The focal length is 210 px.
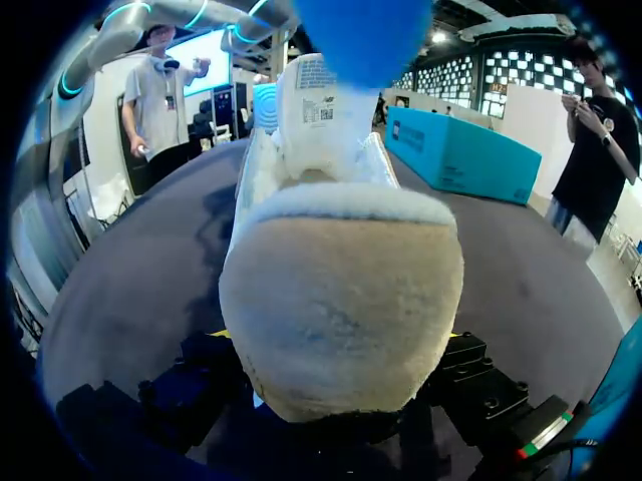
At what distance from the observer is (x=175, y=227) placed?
0.228 m

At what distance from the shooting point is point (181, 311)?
13.4 cm

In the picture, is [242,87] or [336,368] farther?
[242,87]

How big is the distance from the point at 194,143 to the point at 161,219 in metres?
3.528

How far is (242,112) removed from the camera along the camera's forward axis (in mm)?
3805

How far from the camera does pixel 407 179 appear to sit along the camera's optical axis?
14.65 inches

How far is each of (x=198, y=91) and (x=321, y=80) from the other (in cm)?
215.3

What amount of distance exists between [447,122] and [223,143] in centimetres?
83.1

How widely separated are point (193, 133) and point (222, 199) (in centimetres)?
350.3

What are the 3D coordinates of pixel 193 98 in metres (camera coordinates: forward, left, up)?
(2.648, 2.777, 2.898)

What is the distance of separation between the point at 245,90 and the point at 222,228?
18.071 feet

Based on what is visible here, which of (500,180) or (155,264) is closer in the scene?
(155,264)

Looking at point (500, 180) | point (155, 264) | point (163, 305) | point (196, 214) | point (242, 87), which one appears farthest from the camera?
point (242, 87)

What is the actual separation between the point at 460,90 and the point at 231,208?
754.7 cm

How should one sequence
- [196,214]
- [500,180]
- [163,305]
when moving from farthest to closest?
[500,180] > [196,214] > [163,305]

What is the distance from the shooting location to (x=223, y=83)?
1.275 meters

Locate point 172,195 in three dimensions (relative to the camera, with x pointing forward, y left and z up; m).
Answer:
(0.315, 0.319, 0.100)

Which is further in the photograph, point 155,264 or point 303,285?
point 155,264

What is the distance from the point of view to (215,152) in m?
0.591

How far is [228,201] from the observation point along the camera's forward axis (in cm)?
28.1

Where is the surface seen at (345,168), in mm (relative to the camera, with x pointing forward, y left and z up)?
(163, -9, 63)

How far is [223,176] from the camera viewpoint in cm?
37.7

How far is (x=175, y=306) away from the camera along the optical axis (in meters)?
0.137
